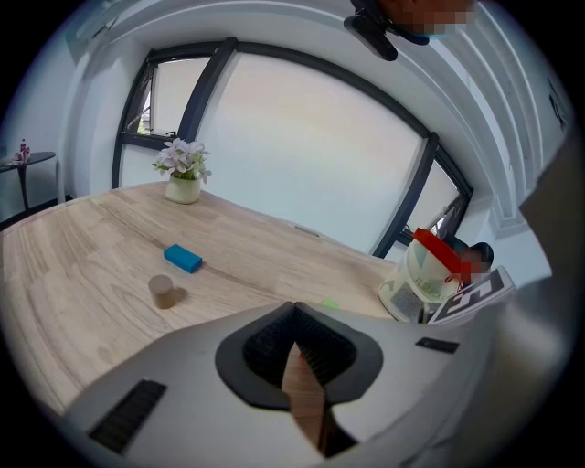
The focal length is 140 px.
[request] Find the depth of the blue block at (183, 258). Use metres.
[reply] roughly 0.182 m
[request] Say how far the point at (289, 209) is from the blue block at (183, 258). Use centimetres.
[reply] roughly 78.6 cm
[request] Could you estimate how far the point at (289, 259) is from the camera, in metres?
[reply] roughly 0.337 m
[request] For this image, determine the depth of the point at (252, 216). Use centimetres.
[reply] roughly 50.5 cm
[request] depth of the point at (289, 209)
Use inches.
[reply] roughly 36.6 in
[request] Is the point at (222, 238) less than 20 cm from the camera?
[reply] no
